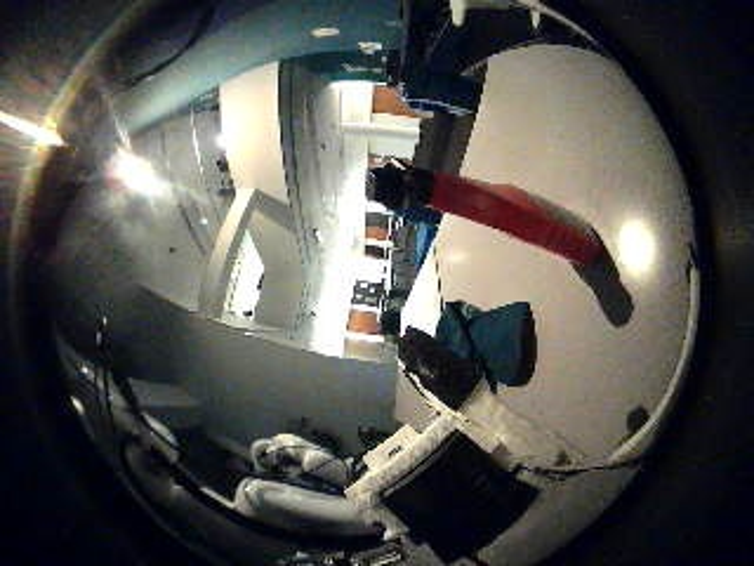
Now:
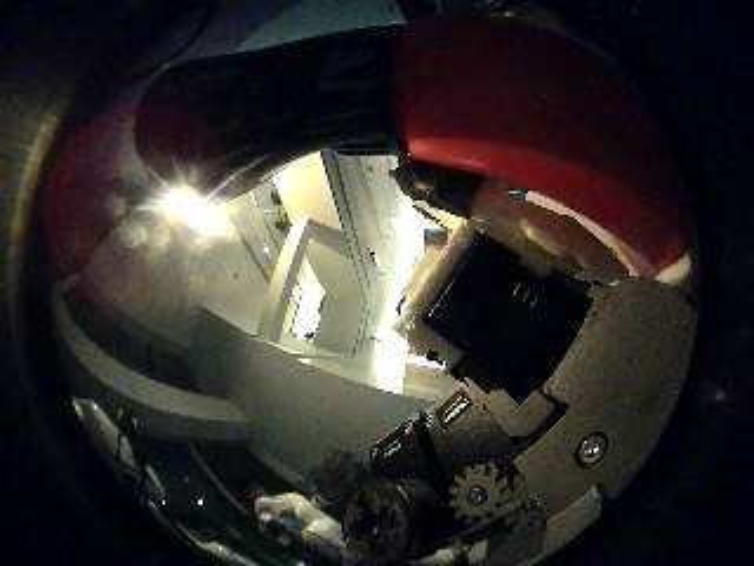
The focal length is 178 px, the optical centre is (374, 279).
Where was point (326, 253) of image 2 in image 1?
[270, 227]
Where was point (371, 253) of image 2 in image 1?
[314, 230]
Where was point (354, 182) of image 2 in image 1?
[306, 156]
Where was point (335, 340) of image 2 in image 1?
[277, 316]
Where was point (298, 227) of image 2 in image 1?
[243, 198]
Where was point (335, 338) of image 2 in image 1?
[277, 314]
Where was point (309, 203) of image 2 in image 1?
[258, 173]
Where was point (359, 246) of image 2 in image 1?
[303, 222]
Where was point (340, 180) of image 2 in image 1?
[293, 152]
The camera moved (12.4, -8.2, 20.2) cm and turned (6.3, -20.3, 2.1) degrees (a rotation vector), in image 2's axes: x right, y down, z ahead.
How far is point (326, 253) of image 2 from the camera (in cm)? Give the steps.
Match in image 1: (270, 227)
Lens distortion: too large to triangulate
Estimated depth ≈ 388.6 cm
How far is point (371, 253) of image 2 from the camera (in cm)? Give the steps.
Match in image 1: (314, 230)
Lens distortion: small
With the camera's turn undone = (314, 230) rotated by (-6.3, 20.3, -2.1) degrees = (379, 254)
Shift in x = 379 − 371 = 8 px, too small to triangulate
Estimated depth ≈ 434.9 cm
